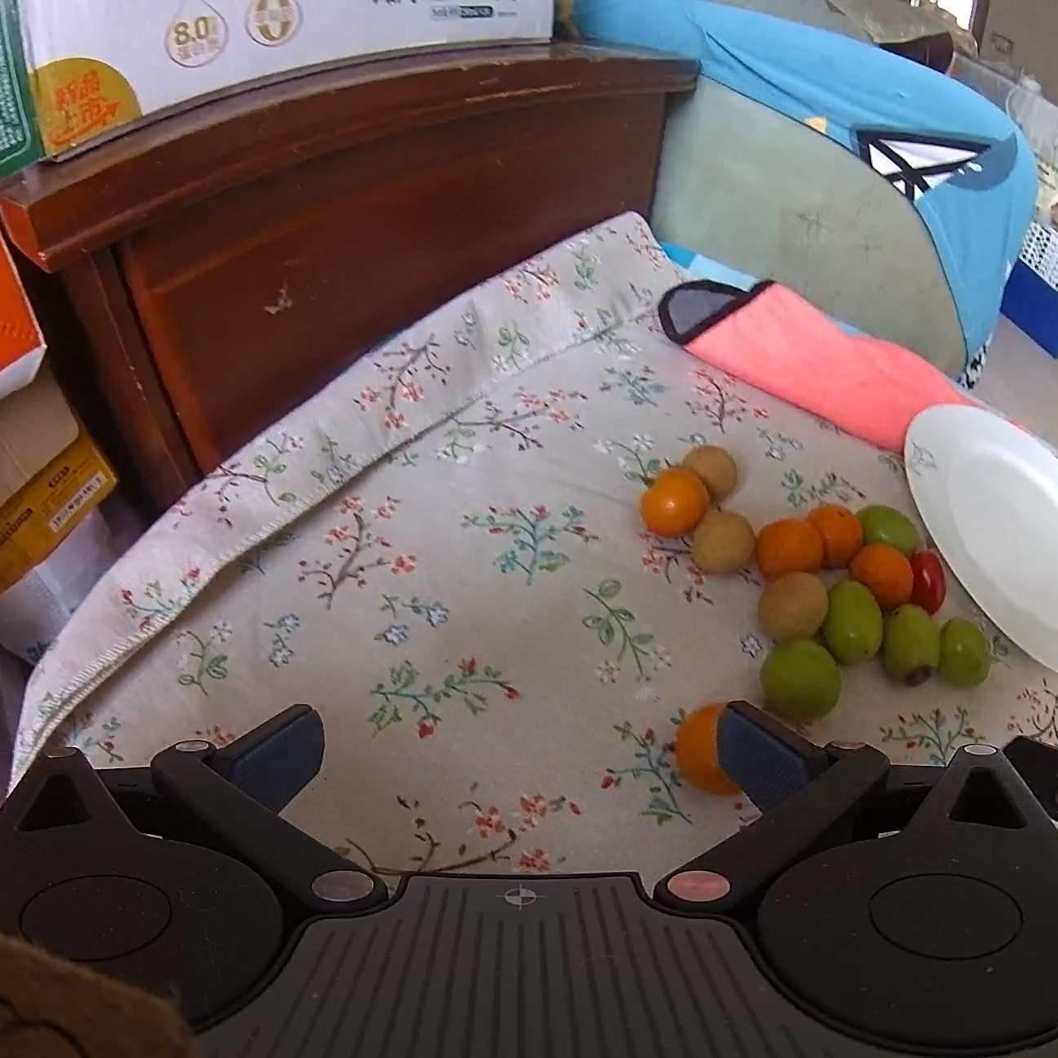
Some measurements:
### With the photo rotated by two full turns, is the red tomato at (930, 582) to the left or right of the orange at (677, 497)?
Right

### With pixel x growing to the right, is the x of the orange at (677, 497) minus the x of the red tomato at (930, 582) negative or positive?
Negative

